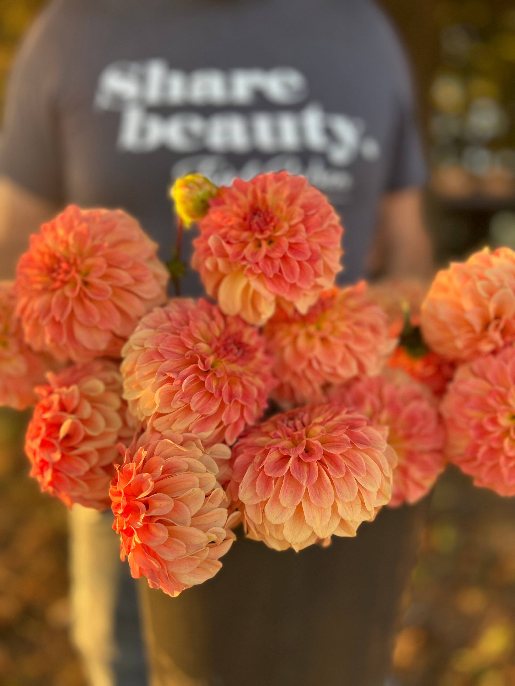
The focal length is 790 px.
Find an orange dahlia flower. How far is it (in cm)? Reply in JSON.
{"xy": [311, 475], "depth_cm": 49.3}
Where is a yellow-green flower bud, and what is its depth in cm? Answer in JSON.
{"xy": [192, 197], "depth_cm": 55.2}
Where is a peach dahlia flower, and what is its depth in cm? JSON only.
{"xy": [171, 512], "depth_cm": 47.6}
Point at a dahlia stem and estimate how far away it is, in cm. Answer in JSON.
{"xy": [176, 260], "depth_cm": 59.3}
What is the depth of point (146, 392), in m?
0.512
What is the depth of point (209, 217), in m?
0.544
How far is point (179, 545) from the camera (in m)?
0.474
